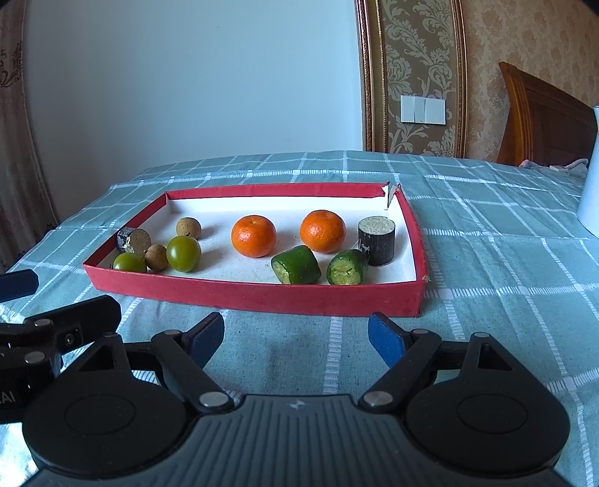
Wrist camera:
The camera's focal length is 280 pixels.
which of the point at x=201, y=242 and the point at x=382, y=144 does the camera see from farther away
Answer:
point at x=382, y=144
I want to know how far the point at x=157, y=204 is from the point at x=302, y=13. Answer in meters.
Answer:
0.753
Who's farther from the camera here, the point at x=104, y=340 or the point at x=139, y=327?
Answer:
point at x=139, y=327
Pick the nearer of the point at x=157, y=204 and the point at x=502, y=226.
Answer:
point at x=502, y=226
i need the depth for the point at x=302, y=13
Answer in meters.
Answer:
0.637
